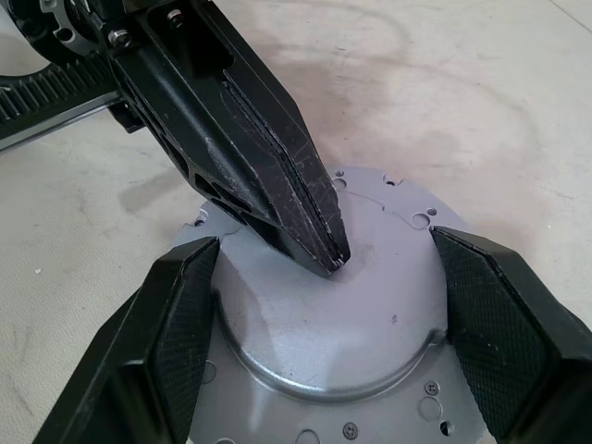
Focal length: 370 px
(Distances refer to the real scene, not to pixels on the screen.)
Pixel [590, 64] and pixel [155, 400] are 278 millimetres apart.
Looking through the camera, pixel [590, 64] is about 211 millimetres away.
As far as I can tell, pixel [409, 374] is 83 millimetres from the camera.
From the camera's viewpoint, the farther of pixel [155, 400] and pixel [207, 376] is pixel [207, 376].
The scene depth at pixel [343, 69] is 207 millimetres.
